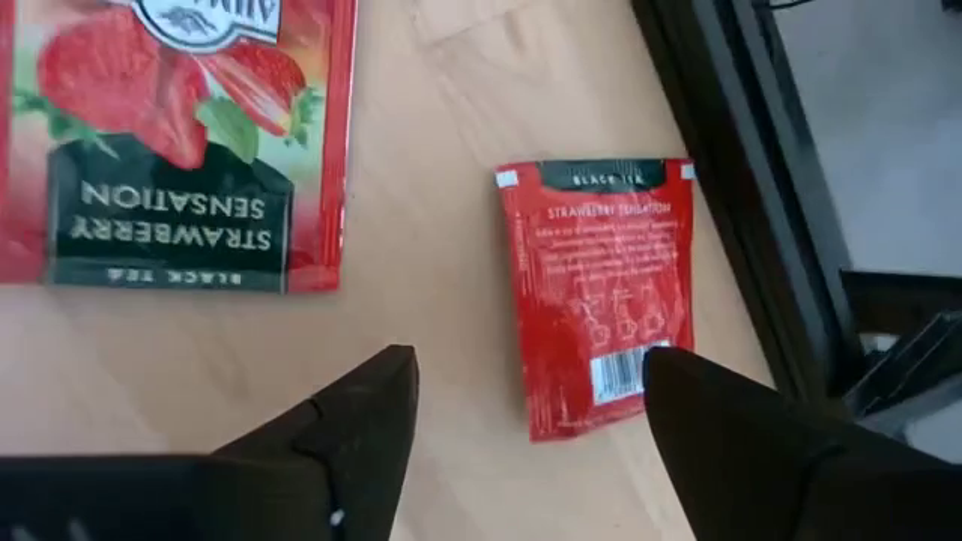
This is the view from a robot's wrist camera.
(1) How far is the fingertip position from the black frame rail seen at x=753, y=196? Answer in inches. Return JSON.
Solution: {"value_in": 3.4}
